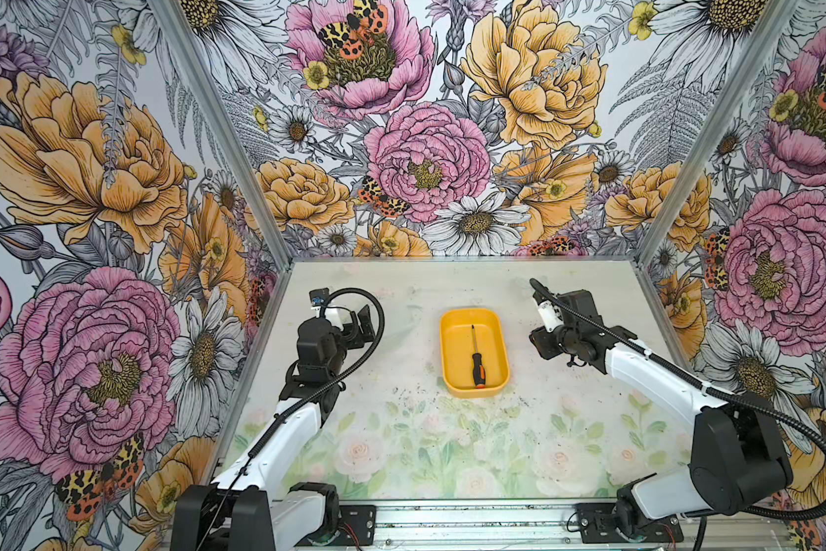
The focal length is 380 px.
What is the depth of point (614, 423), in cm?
89.6
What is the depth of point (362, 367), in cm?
61.1
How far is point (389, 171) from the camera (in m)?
1.037
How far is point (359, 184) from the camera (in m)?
1.066
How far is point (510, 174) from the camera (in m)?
1.045
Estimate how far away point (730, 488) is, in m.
0.434
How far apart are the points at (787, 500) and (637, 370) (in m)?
0.527
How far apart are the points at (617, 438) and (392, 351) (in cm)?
58.9
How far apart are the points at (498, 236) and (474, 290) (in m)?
0.204
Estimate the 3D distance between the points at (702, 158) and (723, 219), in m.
0.175
